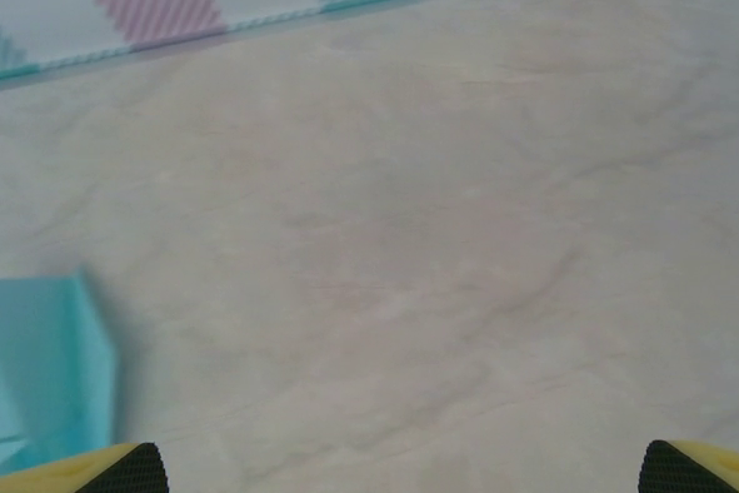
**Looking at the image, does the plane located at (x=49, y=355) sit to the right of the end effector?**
No.

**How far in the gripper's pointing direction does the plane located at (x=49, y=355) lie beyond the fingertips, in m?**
Roughly 0.183 m.

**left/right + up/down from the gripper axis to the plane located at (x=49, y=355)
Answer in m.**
Left 0.217 m, then down 0.103 m.

